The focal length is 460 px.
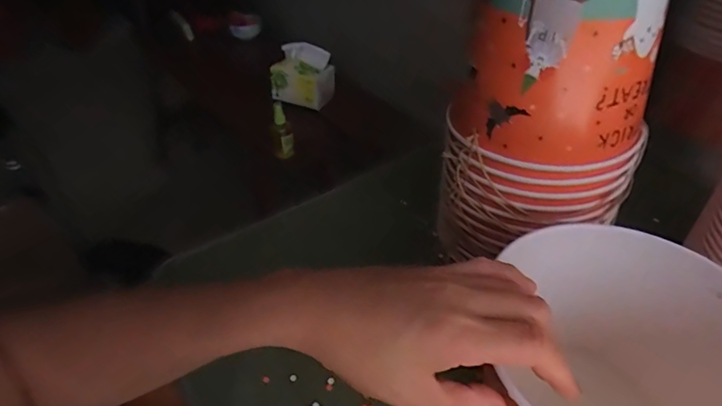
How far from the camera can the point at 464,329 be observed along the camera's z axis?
216 millimetres

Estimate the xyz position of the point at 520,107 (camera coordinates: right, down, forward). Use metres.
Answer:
(0.118, -0.071, 0.345)

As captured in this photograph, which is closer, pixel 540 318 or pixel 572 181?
pixel 540 318

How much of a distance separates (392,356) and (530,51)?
23.0cm

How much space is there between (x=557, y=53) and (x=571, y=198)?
121mm

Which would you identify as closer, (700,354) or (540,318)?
(540,318)

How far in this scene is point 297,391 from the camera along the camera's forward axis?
1.258ft

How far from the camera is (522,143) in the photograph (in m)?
0.357

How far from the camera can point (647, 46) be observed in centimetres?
32.0

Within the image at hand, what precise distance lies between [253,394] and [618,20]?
1.269 ft

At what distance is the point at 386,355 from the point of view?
0.225 metres

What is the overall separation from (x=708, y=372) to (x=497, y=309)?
0.174 metres

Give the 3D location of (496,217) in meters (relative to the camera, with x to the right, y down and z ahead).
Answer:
(0.117, 0.012, 0.401)

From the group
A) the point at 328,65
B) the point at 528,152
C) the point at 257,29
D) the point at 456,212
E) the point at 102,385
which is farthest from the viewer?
the point at 257,29

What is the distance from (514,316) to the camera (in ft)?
0.773

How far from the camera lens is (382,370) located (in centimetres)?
22.7

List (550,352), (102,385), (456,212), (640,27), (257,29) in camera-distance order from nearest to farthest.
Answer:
1. (550,352)
2. (102,385)
3. (640,27)
4. (456,212)
5. (257,29)

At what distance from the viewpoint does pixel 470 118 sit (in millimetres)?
388

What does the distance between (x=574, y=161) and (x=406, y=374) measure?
22.3 centimetres

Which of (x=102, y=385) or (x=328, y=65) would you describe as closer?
(x=102, y=385)

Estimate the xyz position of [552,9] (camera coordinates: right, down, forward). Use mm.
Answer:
(126, -127, 304)

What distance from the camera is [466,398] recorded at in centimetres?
23.3

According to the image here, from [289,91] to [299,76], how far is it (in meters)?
0.058
